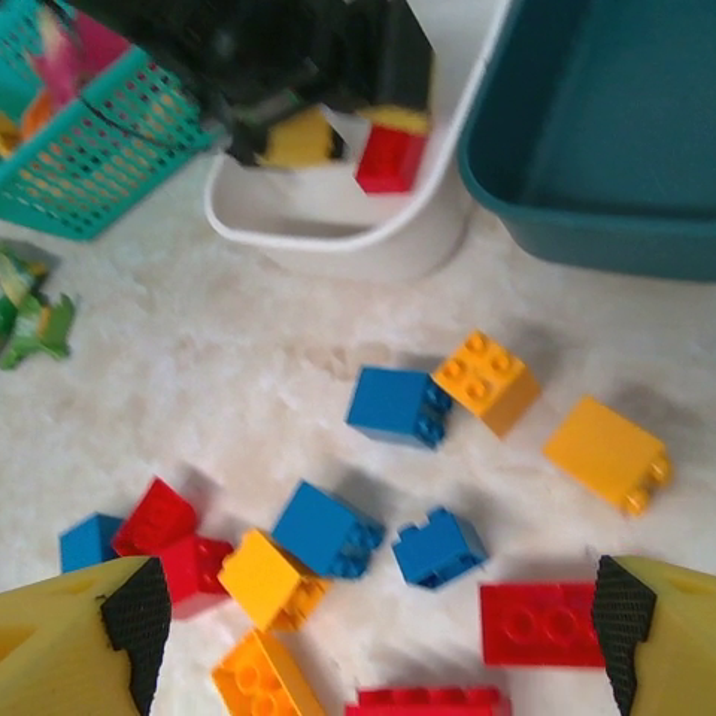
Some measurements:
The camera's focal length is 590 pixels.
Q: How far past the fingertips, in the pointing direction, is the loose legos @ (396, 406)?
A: ~17.9 cm
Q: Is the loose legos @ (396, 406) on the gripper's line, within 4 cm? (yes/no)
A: no
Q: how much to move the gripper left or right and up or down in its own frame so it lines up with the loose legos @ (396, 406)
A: right by 0.8 cm; down by 7.0 cm
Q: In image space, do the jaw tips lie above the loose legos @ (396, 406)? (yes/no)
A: no
